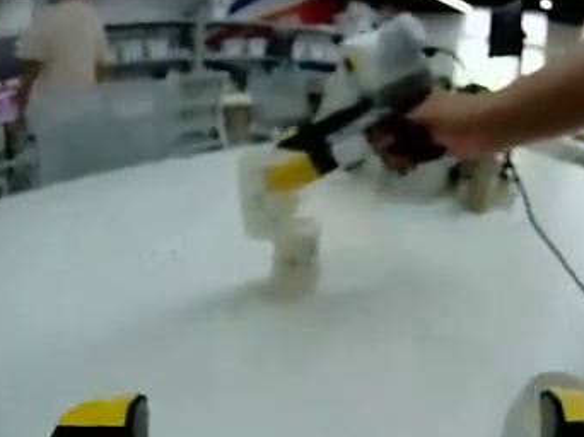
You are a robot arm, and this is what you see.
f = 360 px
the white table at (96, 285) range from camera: 17.3 in
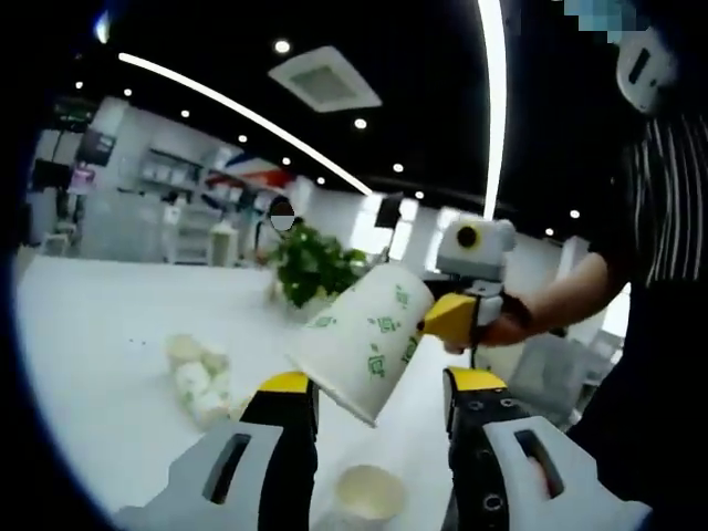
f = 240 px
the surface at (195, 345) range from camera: 11.0 in
